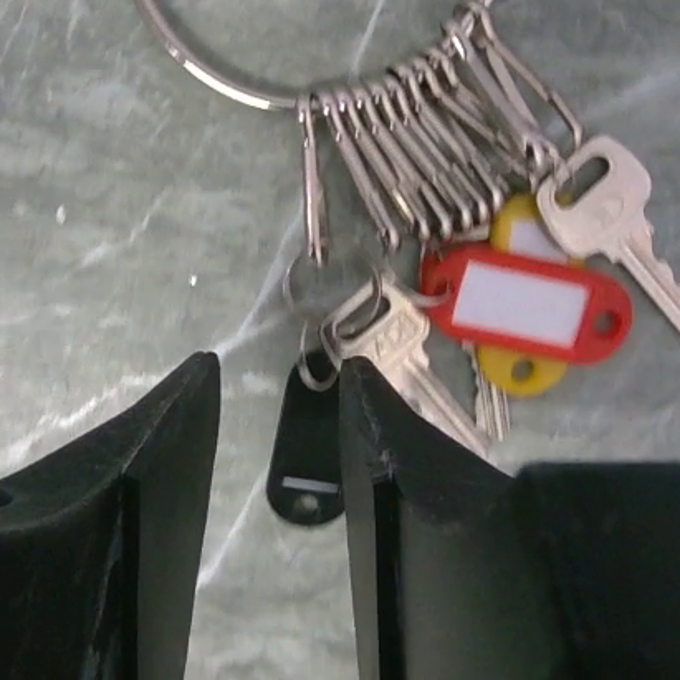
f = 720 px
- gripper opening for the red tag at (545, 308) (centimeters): 2
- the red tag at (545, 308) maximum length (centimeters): 5
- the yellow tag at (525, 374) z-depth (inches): 7
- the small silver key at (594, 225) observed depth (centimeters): 16
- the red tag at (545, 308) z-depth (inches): 6
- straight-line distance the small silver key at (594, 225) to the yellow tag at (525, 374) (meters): 0.04
